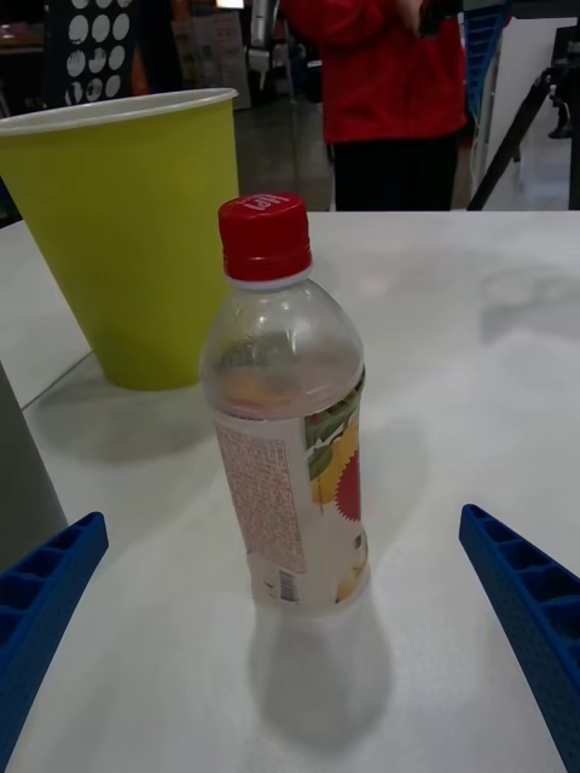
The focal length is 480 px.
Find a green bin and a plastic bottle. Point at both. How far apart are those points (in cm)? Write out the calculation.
Green bin: pixel (133, 236), depth ≈ 35.5 cm
Plastic bottle: pixel (290, 417), depth ≈ 17.4 cm
Offset across the image ≈ 17.1 cm
Depth offset = 35.5 - 17.4 = 18.1 cm
Distance = sqrt(offset across the image^2 + depth offset^2) = sqrt(17.1^2 + 18.1^2) = 24.9 cm
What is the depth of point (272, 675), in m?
0.236
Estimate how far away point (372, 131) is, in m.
1.207
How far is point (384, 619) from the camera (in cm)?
25.2
